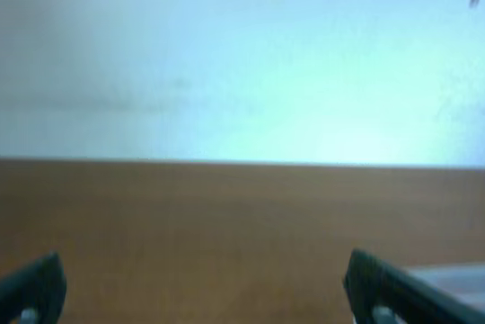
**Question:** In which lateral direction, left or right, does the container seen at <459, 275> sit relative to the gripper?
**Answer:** right

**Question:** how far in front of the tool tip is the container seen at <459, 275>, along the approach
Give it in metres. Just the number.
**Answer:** 0.108

